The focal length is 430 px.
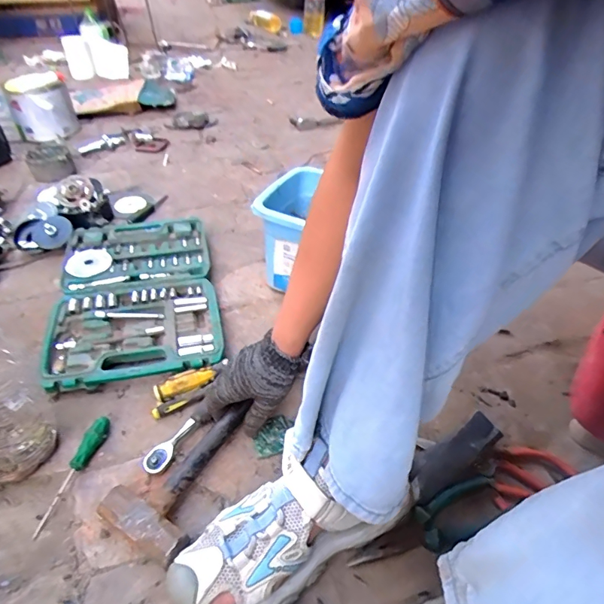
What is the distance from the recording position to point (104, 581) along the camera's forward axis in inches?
16.88

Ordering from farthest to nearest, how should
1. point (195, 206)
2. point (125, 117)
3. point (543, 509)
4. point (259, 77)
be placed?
point (259, 77)
point (125, 117)
point (195, 206)
point (543, 509)

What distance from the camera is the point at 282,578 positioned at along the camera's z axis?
39.5 centimetres

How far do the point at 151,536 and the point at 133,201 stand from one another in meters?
0.76

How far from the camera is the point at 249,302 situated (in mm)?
752

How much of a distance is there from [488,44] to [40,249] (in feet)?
2.84

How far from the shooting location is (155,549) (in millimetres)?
423

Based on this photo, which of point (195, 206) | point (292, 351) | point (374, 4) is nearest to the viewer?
point (374, 4)

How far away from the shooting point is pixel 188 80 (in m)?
1.73

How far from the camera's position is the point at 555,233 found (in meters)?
0.24

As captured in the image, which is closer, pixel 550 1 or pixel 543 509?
pixel 550 1

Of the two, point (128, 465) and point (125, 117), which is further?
point (125, 117)

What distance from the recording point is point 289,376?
1.667 ft

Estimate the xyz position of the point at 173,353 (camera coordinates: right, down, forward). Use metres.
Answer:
(-0.186, 0.075, 0.623)

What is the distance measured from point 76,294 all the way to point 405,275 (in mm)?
625

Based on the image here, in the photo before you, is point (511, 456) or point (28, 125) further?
point (28, 125)

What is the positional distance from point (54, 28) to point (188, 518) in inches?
104.45

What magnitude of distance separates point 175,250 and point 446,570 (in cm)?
66.8

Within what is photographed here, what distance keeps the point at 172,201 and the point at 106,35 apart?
1335mm

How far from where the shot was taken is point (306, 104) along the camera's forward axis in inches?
56.97

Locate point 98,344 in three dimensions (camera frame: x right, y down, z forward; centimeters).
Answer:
(-30.2, 6.3, 63.7)

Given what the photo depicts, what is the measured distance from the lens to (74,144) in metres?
1.28

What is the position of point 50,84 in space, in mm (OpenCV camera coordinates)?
(-754, -649, 1297)
